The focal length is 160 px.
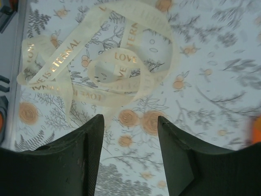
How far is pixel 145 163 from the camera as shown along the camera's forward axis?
0.843 ft

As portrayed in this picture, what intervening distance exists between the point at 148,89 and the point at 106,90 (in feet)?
0.213

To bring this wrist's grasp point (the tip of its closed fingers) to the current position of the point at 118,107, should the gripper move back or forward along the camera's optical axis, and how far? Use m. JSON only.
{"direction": "forward", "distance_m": 0.096}

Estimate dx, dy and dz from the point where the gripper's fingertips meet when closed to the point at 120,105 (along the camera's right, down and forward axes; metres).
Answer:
(-0.014, -0.008, 0.095)

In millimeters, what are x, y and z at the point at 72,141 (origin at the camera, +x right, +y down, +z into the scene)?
(-30, 23, 85)

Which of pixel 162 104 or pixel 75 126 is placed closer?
pixel 162 104

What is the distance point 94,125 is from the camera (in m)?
0.115

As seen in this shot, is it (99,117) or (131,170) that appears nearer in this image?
(99,117)

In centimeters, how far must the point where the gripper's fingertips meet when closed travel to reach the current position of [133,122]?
9.9

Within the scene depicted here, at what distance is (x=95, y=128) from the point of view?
4.56 inches

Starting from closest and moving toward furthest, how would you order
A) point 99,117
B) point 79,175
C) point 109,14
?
point 79,175
point 99,117
point 109,14

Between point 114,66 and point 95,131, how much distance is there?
0.137 m

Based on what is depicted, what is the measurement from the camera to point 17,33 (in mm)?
270

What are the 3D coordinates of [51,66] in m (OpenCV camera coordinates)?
(-0.122, -0.049, 0.249)

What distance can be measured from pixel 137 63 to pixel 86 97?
94 mm

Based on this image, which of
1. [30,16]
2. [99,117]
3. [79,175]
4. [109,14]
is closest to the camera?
[79,175]

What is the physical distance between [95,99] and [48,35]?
121 millimetres

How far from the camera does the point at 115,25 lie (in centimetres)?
22.3

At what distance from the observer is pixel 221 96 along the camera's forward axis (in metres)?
0.218

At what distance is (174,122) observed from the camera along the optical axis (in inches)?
9.29

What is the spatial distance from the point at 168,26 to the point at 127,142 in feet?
0.591

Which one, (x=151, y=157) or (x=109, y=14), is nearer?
(x=109, y=14)

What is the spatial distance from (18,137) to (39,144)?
43 mm

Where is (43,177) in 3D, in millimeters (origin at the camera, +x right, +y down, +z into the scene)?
(-29, 27, 54)

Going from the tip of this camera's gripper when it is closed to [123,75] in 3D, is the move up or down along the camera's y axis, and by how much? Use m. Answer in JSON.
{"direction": "up", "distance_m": 0.052}

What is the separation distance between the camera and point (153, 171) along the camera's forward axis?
25.7cm

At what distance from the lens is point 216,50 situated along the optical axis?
207 mm
